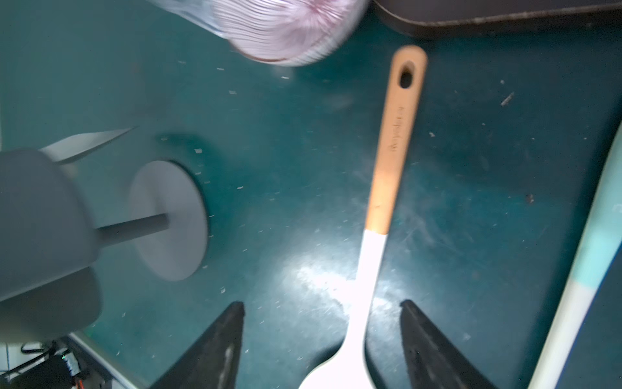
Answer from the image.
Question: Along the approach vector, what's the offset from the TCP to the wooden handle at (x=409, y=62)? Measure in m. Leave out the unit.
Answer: 0.103

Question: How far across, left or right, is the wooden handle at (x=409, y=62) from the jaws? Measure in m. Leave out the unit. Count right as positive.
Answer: 0.058

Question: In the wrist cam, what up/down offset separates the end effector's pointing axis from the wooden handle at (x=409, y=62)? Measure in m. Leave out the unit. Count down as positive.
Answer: -0.093

